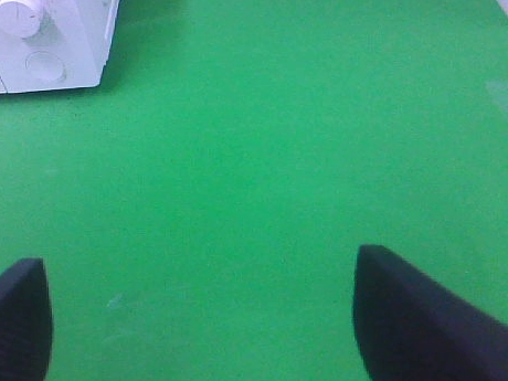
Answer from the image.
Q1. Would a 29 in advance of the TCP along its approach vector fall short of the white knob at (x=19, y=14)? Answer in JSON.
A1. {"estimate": false}

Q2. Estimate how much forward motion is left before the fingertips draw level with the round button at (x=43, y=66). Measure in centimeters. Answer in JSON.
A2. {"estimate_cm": 40.8}

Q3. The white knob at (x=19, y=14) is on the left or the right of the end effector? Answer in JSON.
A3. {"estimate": "left"}

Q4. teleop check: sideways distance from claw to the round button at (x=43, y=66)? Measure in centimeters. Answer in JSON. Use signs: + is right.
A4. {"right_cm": -12.8}

